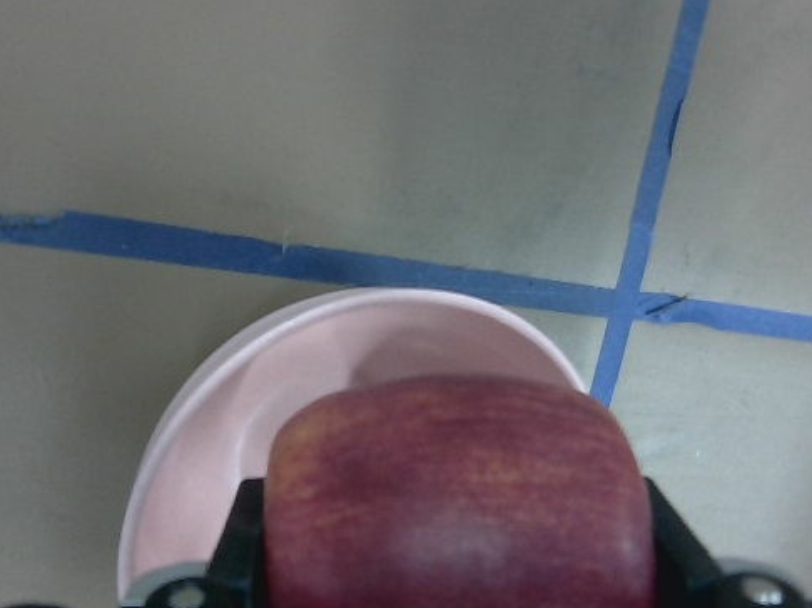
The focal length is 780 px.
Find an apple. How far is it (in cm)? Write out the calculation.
Location: (460, 520)
Edges: (266, 554), (652, 554)
Size in the image = 652 - 266 = 386 px
Actual size: about 6.1 cm
Distance = focal length * actual size / size in the image = 780 * 6.1 / 386 = 12.3 cm
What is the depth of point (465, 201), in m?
0.232
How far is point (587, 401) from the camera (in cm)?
13.8
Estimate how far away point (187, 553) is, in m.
0.220
